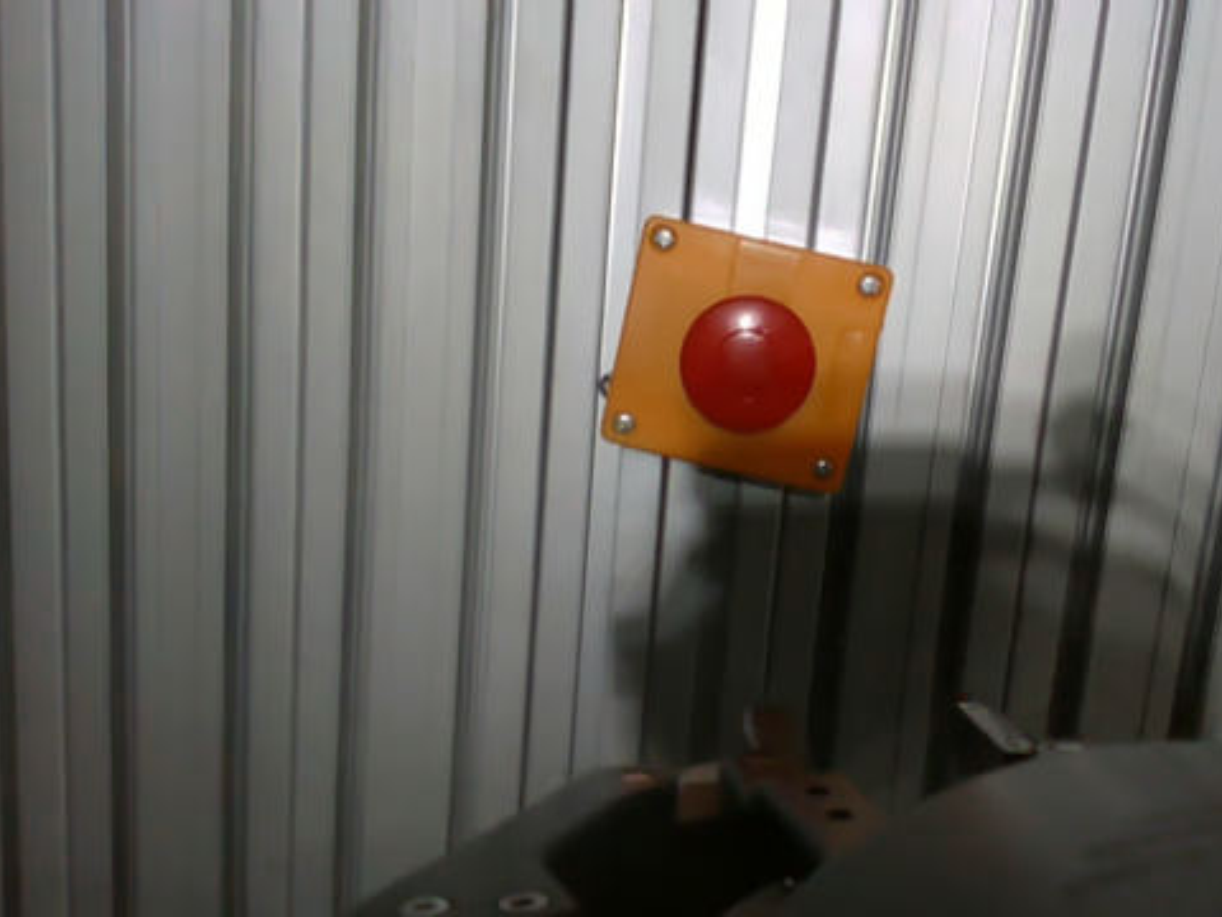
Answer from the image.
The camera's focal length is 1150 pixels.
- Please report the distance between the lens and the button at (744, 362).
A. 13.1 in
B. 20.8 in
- A. 13.1 in
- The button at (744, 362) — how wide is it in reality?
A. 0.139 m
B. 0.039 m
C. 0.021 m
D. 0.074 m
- B. 0.039 m
